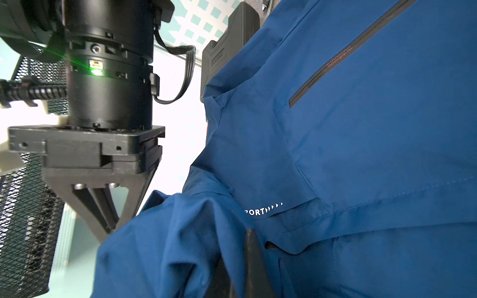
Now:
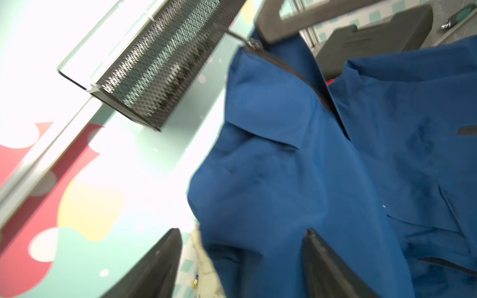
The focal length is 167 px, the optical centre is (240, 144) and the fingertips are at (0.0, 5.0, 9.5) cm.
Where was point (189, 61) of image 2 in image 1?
[43, 202]
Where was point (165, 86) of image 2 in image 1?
[27, 246]
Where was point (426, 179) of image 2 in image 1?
[289, 159]
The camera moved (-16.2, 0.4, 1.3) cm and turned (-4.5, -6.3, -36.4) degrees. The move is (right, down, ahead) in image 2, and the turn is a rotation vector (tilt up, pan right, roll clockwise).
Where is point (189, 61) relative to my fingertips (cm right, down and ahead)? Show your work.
In image 1: (43, 202)
Lens distortion: small
With the camera's turn undone = (43, 202) rotated by (4.5, 6.3, 36.4) degrees = (88, 75)
Parallax in x = 88 − 189 = -101 px
Pixels from centre = 88 − 240 = -152 px
Depth = (focal length × move right − pixels from centre × move ahead) ÷ parallax = (167 × (-16.2) − (-152) × 1.3) ÷ (-101) = (-2705.4 − (-197.6)) ÷ (-101) = -2507.8 ÷ (-101) = 24.8 cm
Right of the camera ≈ -7.7 cm
Down from the camera ≈ -11.6 cm
Offset = (right, down, depth) − fingertips = (-7.7, -11.6, 24.8) − (0.0, 5.0, 9.5) = (-7.7, -16.6, 15.3) cm
If I closed now, would that point be between the fingertips? no
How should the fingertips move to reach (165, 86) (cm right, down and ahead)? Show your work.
In image 1: (27, 246)
Lens distortion: small
With the camera's turn undone = (27, 246) rotated by (4.5, 6.3, 36.4) degrees = (59, 99)
Parallax in x = 59 − 165 = -106 px
Pixels from centre = 59 − 240 = -181 px
Depth = (focal length × move right − pixels from centre × move ahead) ÷ parallax = (167 × (-16.2) − (-181) × 1.3) ÷ (-106) = (-2705.4 − (-235.3)) ÷ (-106) = -2470.1 ÷ (-106) = 23.3 cm
Right of the camera ≈ -10.5 cm
Down from the camera ≈ -7.7 cm
Offset = (right, down, depth) − fingertips = (-10.5, -7.7, 23.3) − (0.0, 5.0, 9.5) = (-10.5, -12.7, 13.8) cm
If I closed now, would that point be between the fingertips? no
